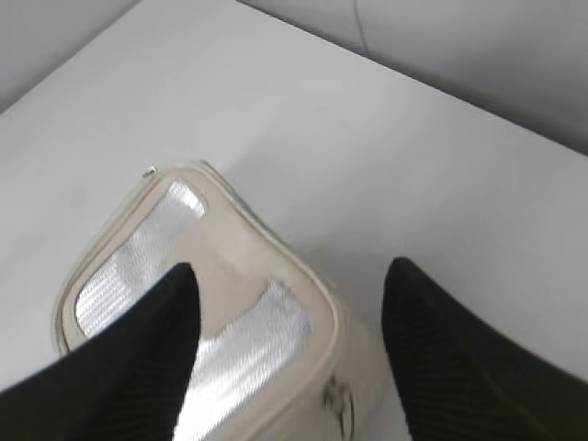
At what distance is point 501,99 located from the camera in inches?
16.69

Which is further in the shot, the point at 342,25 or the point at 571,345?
the point at 342,25

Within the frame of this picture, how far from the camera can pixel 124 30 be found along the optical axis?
64.3 centimetres

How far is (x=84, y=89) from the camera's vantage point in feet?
1.953

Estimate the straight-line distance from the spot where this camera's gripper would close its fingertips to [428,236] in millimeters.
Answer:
228

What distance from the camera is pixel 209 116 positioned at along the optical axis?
0.484 m

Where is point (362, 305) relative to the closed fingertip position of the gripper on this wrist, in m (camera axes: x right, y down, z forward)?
(0.048, 0.047, 0.200)

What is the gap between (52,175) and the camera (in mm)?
523

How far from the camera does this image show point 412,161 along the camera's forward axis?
1.210ft

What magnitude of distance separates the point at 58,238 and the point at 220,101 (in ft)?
0.723

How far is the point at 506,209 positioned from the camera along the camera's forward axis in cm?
31.8

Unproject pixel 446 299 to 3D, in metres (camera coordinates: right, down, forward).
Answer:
(0.031, 0.020, 0.095)

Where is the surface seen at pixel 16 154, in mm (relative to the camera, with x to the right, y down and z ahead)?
(-351, -61, 570)

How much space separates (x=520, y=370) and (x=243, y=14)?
56.5cm

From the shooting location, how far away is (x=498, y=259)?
30.0 centimetres

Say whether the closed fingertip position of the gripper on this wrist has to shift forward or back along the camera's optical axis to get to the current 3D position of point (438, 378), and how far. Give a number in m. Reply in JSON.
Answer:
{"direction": "back", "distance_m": 0.038}

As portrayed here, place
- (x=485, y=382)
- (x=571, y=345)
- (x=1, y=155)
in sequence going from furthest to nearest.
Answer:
(x=1, y=155), (x=571, y=345), (x=485, y=382)

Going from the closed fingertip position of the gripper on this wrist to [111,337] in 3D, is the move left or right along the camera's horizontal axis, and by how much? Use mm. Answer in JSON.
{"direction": "left", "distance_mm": 32}

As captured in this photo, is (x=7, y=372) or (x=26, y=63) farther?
(x=26, y=63)

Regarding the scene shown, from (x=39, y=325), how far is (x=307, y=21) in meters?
0.438

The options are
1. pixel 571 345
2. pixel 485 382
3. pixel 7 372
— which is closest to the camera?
pixel 485 382

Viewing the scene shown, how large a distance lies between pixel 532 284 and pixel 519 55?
199mm

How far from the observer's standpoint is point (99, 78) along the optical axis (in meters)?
0.597

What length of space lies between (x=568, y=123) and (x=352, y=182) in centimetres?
19.2

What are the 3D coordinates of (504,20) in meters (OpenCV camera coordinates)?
(0.166, -0.146, 0.361)

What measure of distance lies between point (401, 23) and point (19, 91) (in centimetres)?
52.6
